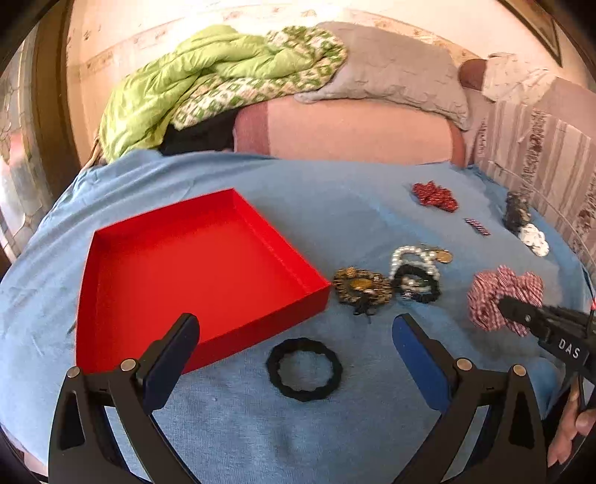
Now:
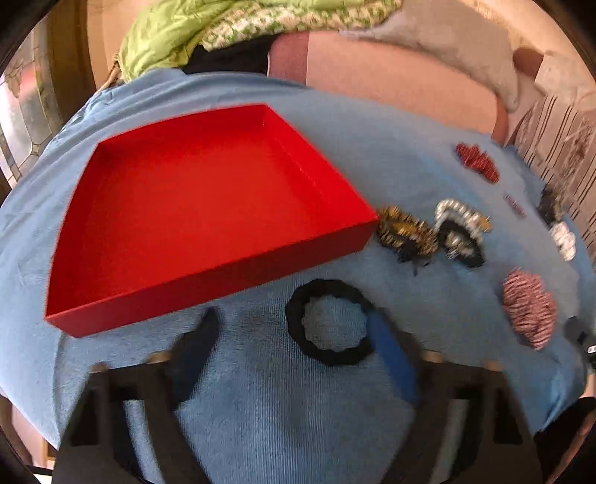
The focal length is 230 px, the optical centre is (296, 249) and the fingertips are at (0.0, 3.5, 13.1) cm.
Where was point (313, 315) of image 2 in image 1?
[288, 367]
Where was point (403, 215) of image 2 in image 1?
[359, 272]
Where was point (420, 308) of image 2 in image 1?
[379, 349]
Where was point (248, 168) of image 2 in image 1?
[224, 251]
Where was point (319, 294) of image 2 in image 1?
[291, 351]
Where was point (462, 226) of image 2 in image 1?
[418, 267]
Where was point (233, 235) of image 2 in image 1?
[219, 312]
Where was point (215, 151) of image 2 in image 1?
[196, 235]
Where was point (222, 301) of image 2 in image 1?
[217, 364]
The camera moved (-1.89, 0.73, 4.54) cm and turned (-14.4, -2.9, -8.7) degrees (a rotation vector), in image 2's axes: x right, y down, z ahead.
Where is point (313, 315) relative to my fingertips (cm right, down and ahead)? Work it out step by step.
In image 1: (288, 367)
Lens distortion: too large to triangulate
Estimated depth ≈ 13.9 cm
Right of the camera ≈ 1.1 cm
Down from the camera ≈ 4.2 cm
Offset = (right, down, depth) − fingertips = (1.1, 4.2, 13.9) − (0.0, 3.5, 13.1) = (1.1, 0.7, 0.8) cm
Between the fingers? maybe
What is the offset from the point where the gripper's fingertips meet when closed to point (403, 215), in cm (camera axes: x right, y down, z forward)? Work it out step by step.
In image 1: (359, 272)
Lens distortion: too large to triangulate
Estimated depth ≈ 19.9 cm
Right of the camera ≈ 10.1 cm
Down from the camera ≈ -3.1 cm
Offset = (right, down, depth) − fingertips = (10.1, -3.1, 19.9) − (0.0, 3.5, 13.1) = (10.1, -6.6, 6.8) cm
Between the fingers? no
